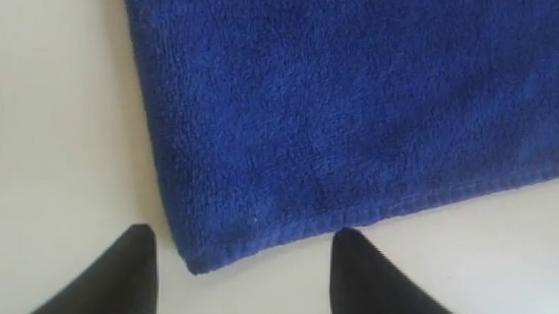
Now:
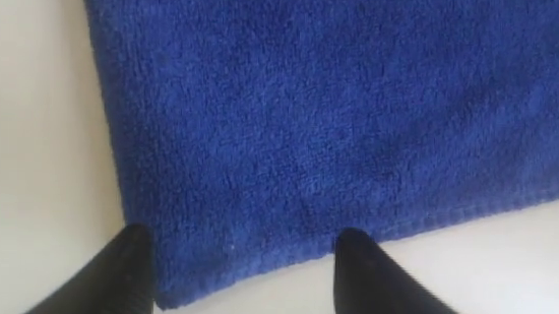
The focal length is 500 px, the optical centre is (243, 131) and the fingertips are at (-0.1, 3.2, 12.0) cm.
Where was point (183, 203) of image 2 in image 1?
[212, 180]
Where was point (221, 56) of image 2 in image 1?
[244, 49]
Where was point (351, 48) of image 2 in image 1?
[361, 41]
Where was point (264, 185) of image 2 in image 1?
[283, 165]
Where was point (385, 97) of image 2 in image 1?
[392, 85]
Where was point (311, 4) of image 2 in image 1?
[325, 1]
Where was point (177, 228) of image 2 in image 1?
[207, 202]
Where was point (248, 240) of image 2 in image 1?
[269, 214]
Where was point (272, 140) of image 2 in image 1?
[290, 125]
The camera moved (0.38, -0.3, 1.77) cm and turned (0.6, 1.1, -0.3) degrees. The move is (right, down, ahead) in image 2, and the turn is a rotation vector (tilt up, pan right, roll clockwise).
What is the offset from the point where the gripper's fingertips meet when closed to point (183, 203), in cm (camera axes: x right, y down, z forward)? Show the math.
Match in image 1: (212, 180)
Lens distortion: small, but the point shifts too little to triangulate reliably
Depth by eye ≈ 14.0 cm
Right of the camera = (x − centre x) × depth / focal length = (183 − 243) × 14.0 / 500 = -1.7 cm
Down from the camera = (y − centre y) × depth / focal length = (203 − 131) × 14.0 / 500 = 2.0 cm
Offset = (right, down, depth) − fingertips = (-1.7, 2.0, 14.0) − (-0.1, 3.2, 12.0) = (-1.6, -1.2, 2.0) cm
Between the fingers? no
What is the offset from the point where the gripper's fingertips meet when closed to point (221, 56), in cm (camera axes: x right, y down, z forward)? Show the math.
Match in image 1: (244, 49)
Lens distortion: small
Without the rotation = (244, 49) rotated by (-0.6, -1.1, 0.3) degrees = (235, 54)
Parallax in x = 235 − 221 = 14 px
Pixels from centre = 235 − 243 = -8 px
Depth = (focal length × move right − pixels from centre × move ahead) / parallax = (500 × 0.38 − (-8) × 1.77) / 14 = (190 − (-14.16)) / 14 = 204.16 / 14 = 14.6 cm
Right of the camera = (x − centre x) × depth / focal length = (221 − 243) × 14.6 / 500 = -0.6 cm
Down from the camera = (y − centre y) × depth / focal length = (56 − 131) × 14.6 / 500 = -2.2 cm
Offset = (right, down, depth) − fingertips = (-0.6, -2.2, 14.6) − (-0.1, 3.2, 12.0) = (-0.5, -5.4, 2.6) cm
Between the fingers? no
